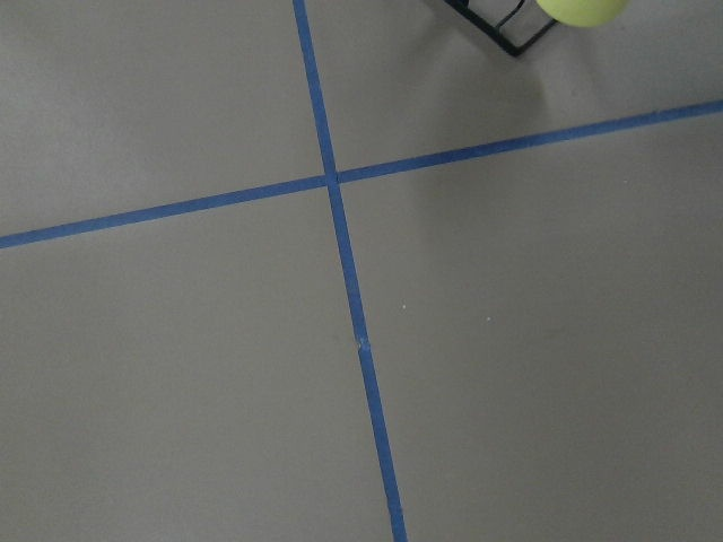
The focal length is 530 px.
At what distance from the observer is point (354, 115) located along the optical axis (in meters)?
0.438

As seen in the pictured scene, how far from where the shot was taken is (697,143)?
0.423m

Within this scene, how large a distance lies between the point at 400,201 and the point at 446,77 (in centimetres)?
11.3

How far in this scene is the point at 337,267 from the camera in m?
0.424

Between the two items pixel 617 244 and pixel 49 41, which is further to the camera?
pixel 49 41

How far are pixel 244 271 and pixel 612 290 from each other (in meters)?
0.293

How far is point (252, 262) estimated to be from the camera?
1.401 ft

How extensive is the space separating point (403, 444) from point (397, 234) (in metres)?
0.165

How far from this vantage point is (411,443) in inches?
15.98

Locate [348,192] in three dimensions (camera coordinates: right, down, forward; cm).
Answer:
(-1.1, -6.7, 43.1)

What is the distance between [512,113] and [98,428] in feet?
1.377

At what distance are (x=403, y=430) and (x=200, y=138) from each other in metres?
0.291

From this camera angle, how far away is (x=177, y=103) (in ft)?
1.463

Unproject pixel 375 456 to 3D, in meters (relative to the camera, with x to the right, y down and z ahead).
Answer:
(0.011, 0.141, 0.406)

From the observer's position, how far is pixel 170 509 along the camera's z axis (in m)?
0.408

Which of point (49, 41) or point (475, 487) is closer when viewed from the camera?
point (475, 487)

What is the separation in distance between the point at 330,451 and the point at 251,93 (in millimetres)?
301

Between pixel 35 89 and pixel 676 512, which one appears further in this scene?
pixel 35 89

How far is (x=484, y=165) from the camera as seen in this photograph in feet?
1.405

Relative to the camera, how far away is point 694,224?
0.416 m

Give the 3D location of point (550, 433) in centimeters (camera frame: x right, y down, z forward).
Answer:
(14.5, 12.2, 40.3)
